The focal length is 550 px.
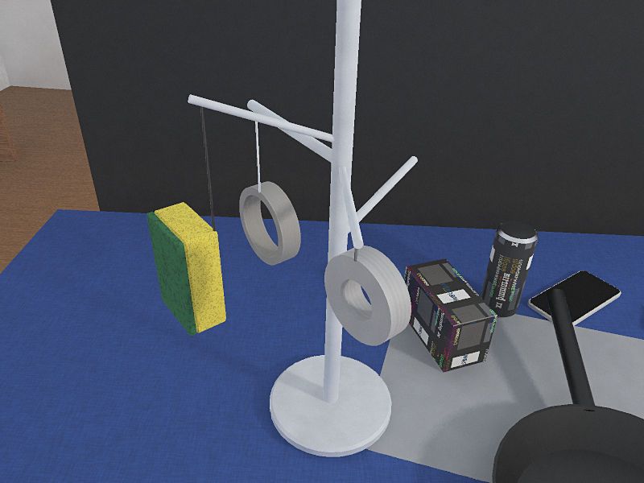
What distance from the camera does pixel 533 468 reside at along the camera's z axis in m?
0.573

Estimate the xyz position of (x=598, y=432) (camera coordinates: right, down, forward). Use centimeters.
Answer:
(29.8, 20.6, 59.0)

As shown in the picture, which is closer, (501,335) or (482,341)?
(482,341)

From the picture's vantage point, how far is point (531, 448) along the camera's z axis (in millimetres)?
579

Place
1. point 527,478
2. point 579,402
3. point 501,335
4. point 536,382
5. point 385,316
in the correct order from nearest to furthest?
point 385,316
point 527,478
point 579,402
point 536,382
point 501,335

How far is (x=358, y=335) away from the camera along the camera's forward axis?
0.388 metres

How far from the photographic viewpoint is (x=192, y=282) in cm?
46.5

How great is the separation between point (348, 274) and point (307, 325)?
396 mm

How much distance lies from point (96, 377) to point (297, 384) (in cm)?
24.7

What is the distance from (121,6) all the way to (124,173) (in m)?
0.333

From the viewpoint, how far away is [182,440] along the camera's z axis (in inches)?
23.49

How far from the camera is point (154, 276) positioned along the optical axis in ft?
2.746

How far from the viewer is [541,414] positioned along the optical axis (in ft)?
1.914

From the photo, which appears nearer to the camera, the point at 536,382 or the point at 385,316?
the point at 385,316

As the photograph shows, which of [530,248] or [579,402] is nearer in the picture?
[579,402]

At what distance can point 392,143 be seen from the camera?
107.7cm

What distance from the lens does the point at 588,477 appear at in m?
0.565

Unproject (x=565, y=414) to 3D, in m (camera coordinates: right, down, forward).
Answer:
(0.263, 0.187, 0.590)

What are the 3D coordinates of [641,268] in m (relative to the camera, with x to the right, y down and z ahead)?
(0.515, 0.044, 0.883)

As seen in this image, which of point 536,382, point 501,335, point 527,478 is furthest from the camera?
point 501,335

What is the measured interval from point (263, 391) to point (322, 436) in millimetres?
102

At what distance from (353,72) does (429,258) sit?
523 millimetres

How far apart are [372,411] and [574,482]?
21.7 cm
